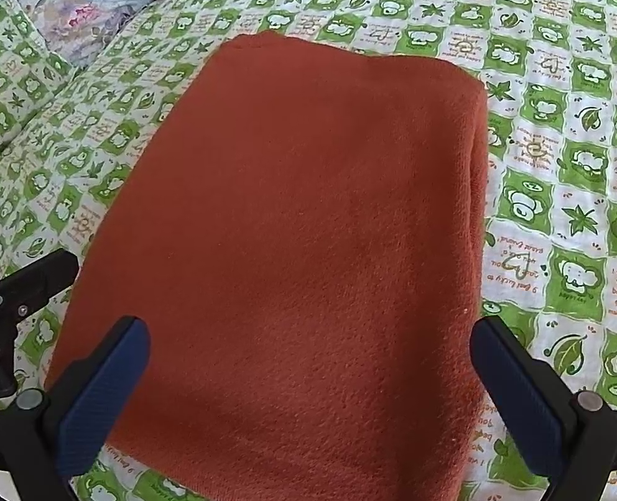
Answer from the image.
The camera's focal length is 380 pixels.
**How far is the rust-orange cloth at 288,247 from the surface at 359,51 in millimeters? Number only.**
228

**Check whether the surface at 612,187 lies at a greater depth than the surface at 425,228.**
yes

**what depth is the rust-orange cloth at 288,247 at
(Unit: millimeters) Number only.**
196

**What distance separates the surface at 359,51 from the camera in millimeters? Number only.**
320

**Which one is closer up, the surface at 244,240 or the surface at 196,410?**
surface at 196,410

**between the surface at 295,3 and the surface at 261,173 which is further from camera**
surface at 295,3

